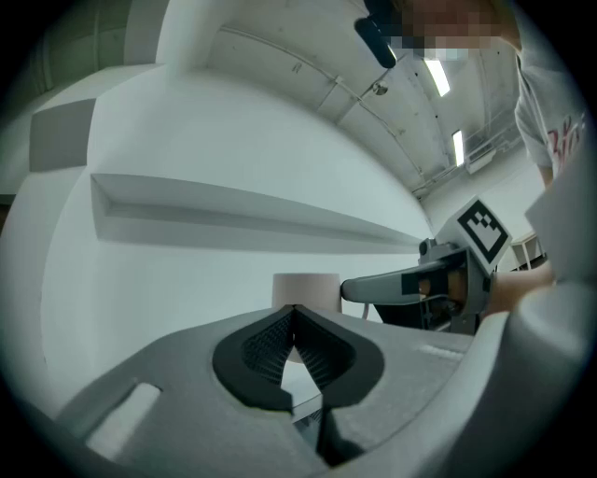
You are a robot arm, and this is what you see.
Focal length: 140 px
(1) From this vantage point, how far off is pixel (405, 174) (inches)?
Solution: 107.1 inches.
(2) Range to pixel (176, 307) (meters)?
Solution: 0.325 meters.
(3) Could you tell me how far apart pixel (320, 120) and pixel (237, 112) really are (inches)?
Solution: 42.9 inches.
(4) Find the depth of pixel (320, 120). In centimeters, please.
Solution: 129.7 centimeters.
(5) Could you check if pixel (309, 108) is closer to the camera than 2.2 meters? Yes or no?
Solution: Yes.
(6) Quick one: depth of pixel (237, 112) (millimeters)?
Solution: 600 millimeters.
